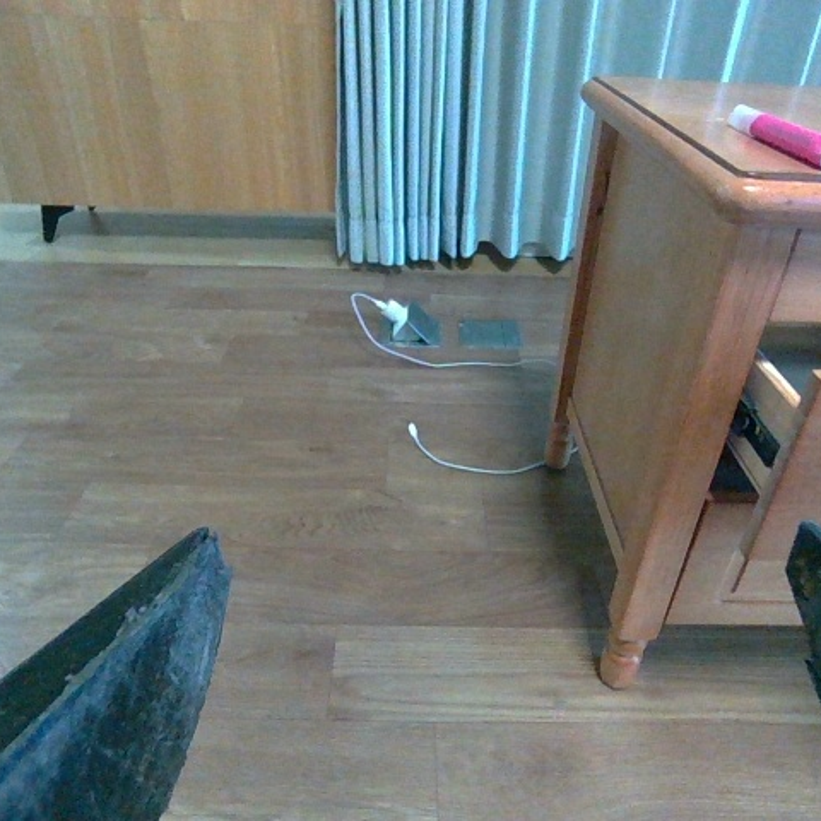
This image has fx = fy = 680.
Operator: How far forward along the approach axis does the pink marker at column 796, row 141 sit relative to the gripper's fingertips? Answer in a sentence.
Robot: Measured along the approach axis, the fingertips are short of the pink marker at column 796, row 141 by 369mm.
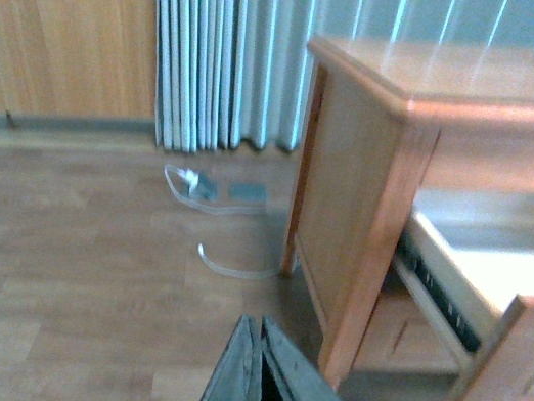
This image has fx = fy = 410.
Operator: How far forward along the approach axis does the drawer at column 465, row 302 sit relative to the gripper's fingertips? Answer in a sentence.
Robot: Measured along the approach axis, the fingertips are short of the drawer at column 465, row 302 by 215mm.
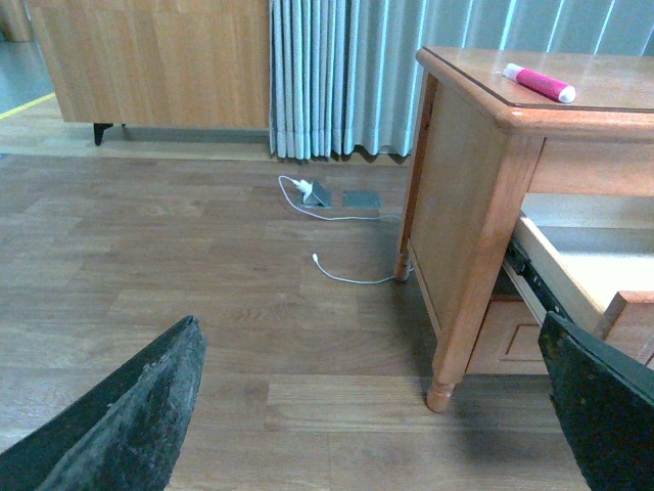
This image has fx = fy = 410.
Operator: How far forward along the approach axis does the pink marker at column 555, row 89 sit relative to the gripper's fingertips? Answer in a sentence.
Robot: Measured along the approach axis, the fingertips are short of the pink marker at column 555, row 89 by 345mm.
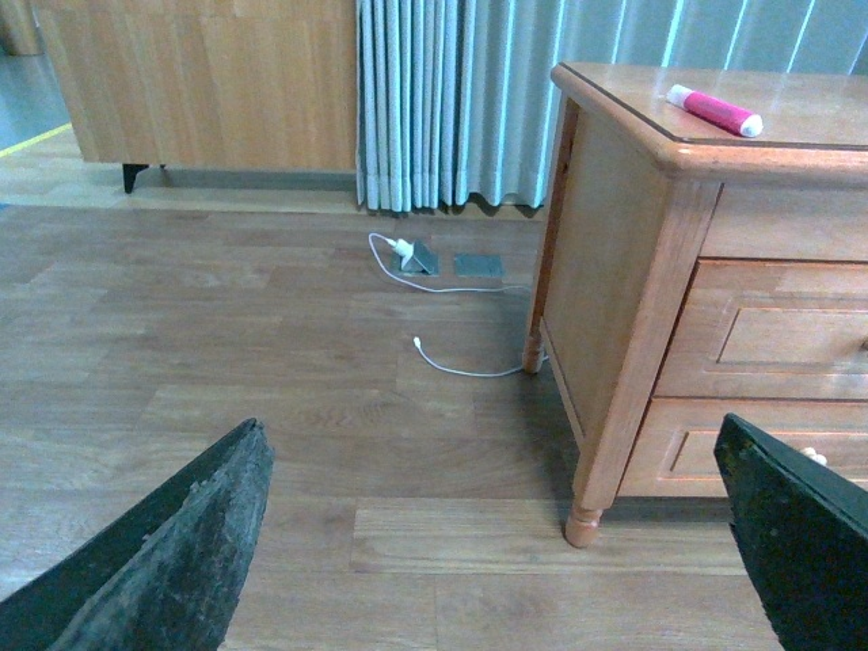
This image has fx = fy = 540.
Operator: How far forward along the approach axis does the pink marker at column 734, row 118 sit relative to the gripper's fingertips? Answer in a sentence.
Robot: Measured along the approach axis, the fingertips are short of the pink marker at column 734, row 118 by 349mm.
